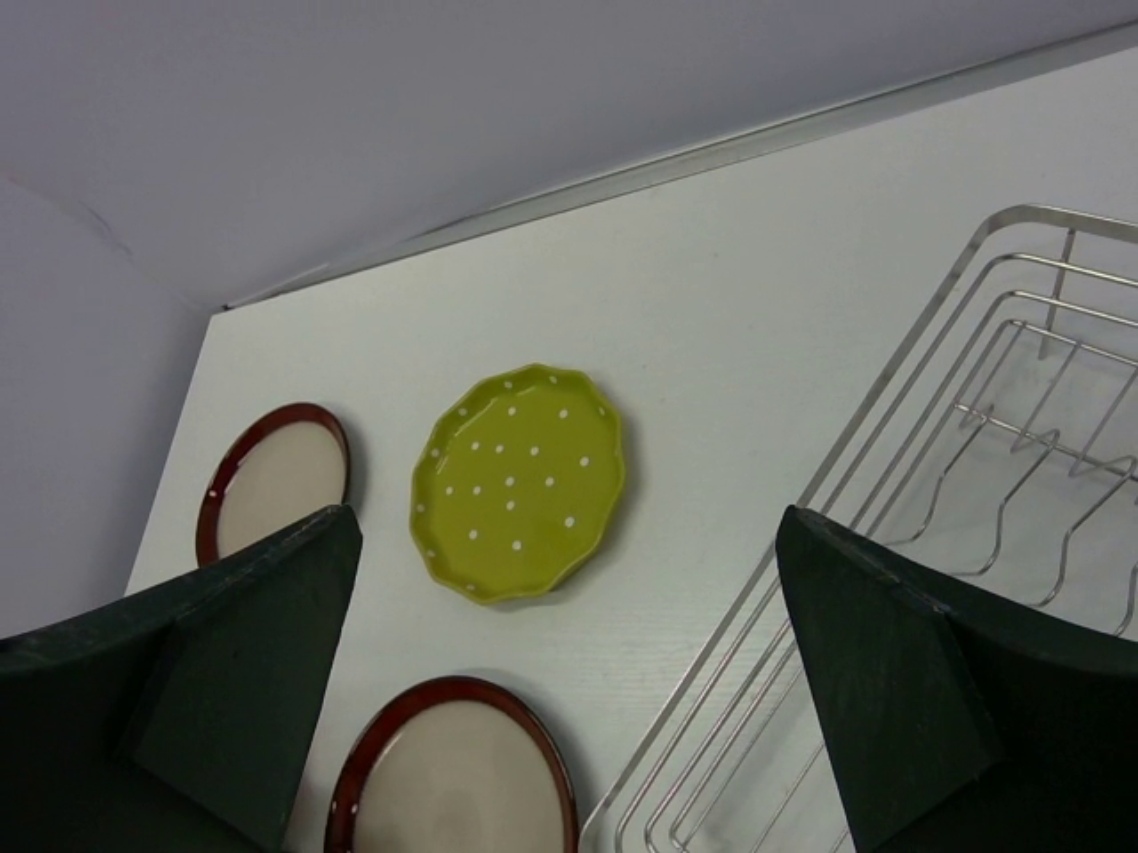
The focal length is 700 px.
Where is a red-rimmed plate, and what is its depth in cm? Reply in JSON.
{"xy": [456, 768], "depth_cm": 49.3}
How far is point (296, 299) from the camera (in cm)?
82.8
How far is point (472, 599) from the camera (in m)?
0.524
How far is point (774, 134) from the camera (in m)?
0.595
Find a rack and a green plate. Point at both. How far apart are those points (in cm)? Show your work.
Rack: at (985, 461), depth ≈ 41.3 cm
Green plate: at (520, 471), depth ≈ 56.1 cm
Difference across the image ≈ 28.6 cm
Depth difference = 56.1 − 41.3 = 14.8 cm
Total distance = √(difference across the image² + depth difference²) = √(28.6² + 14.8²) = 32.2 cm
